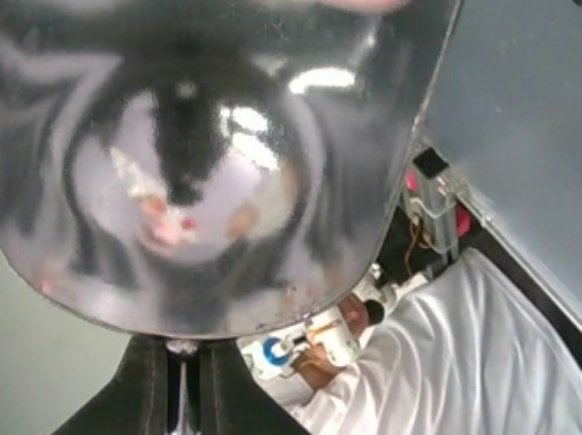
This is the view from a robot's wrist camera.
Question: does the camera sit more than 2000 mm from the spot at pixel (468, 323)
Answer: no

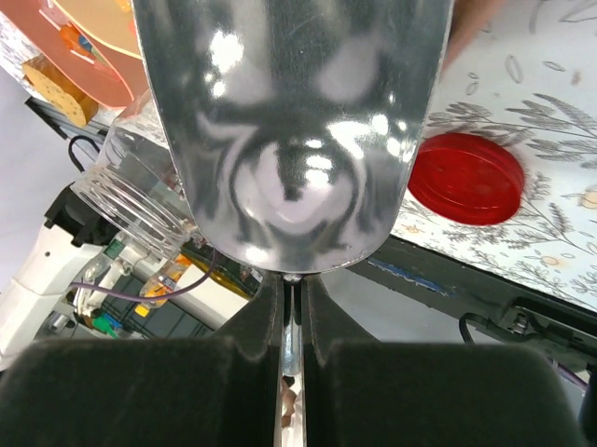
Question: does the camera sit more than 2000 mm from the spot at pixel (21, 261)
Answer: no

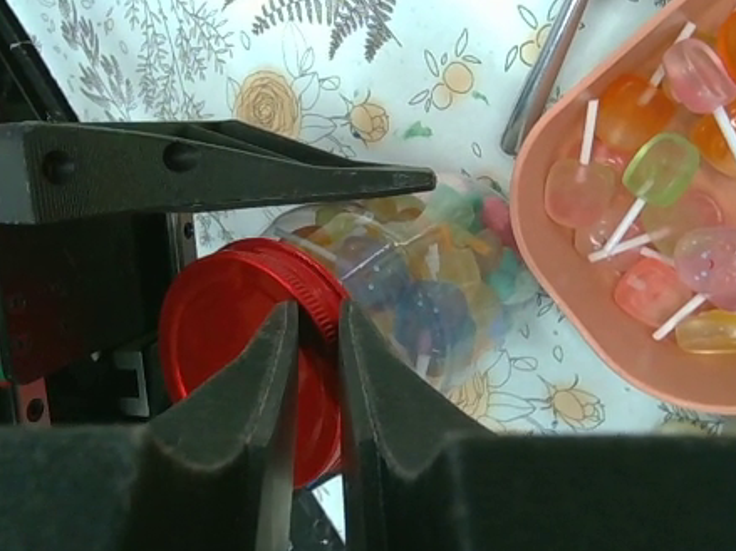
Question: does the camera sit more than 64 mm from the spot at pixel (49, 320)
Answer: yes

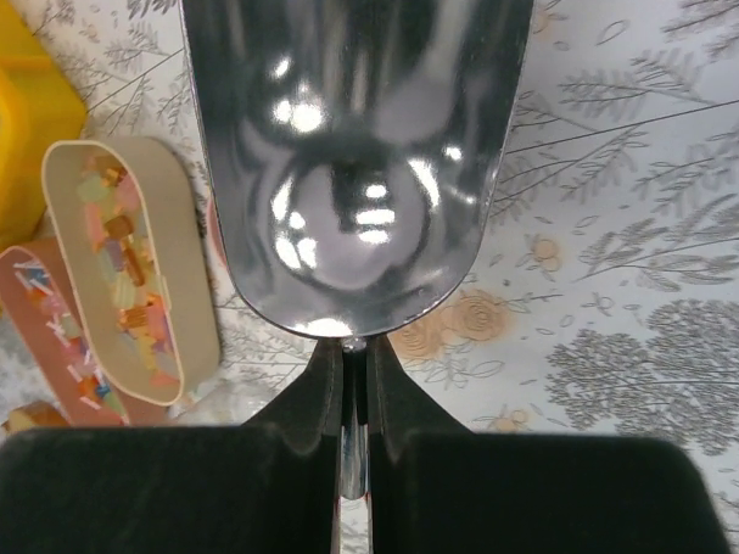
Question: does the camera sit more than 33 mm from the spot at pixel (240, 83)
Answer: yes

